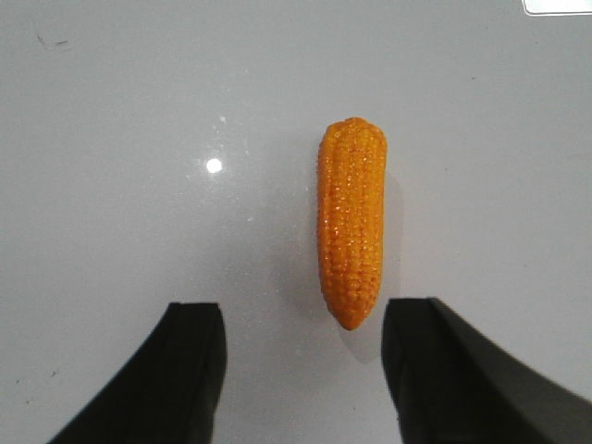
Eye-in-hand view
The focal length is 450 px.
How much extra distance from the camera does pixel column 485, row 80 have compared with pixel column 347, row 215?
approximately 8.4 cm

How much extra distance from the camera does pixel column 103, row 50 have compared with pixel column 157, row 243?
approximately 7.7 cm

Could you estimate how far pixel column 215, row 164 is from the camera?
approximately 34.1 cm

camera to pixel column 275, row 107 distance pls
approximately 35.7 cm

